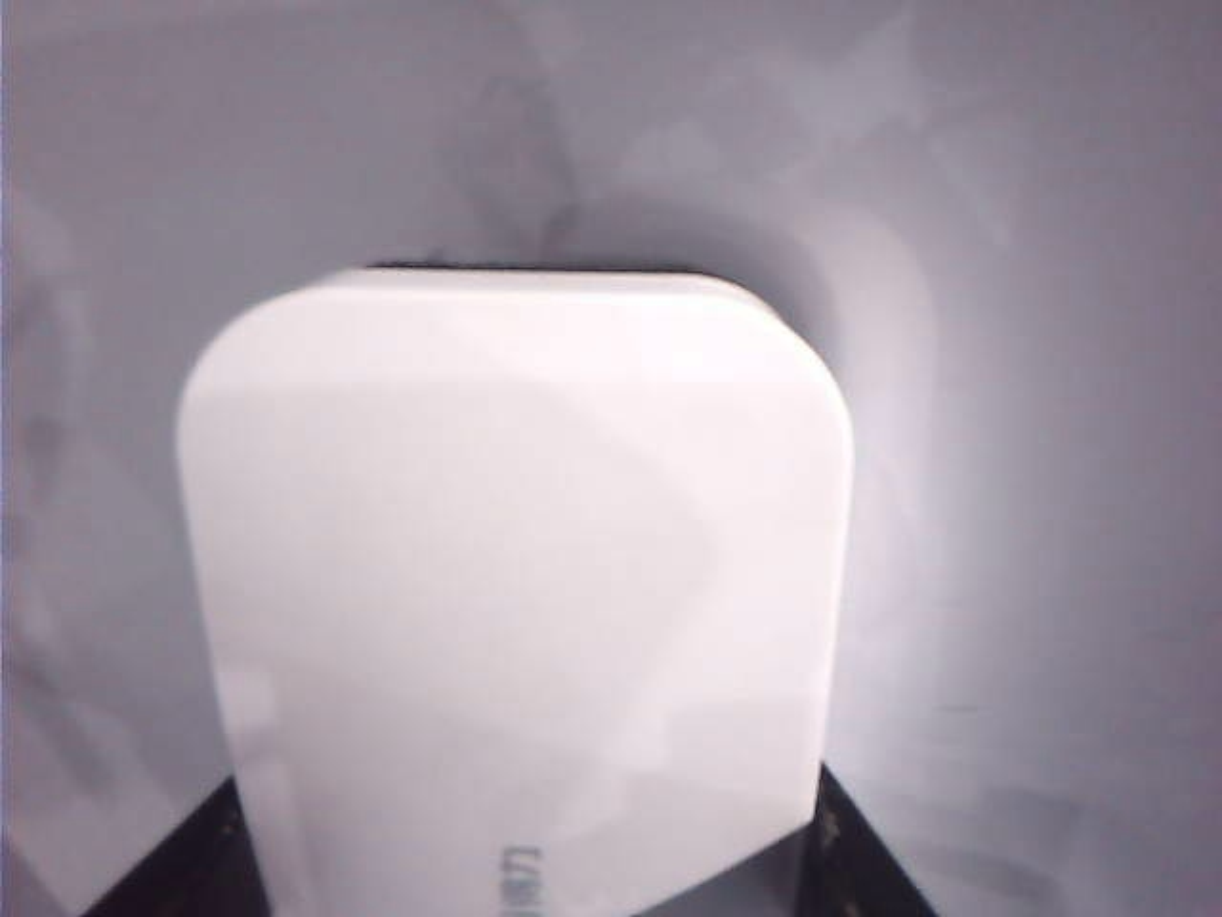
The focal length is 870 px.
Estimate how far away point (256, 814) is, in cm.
9.3
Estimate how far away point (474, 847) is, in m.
0.095
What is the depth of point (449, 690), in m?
0.088
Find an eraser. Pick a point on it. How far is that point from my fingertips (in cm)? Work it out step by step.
Where the fingertips would meet: pixel (540, 794), depth: about 9.6 cm
Eraser: pixel (518, 574), depth: about 8.3 cm
Forward = object depth - fingertip depth = 8.3 - 9.6 = -1.3 cm
Right of the fingertips: about -0.1 cm
Down from the fingertips: about -2.6 cm
Total distance = sqrt(forward^2 + right^2 + down^2) = sqrt((-1.3)^2 + (-0.1)^2 + (-2.6)^2) = 2.9 cm
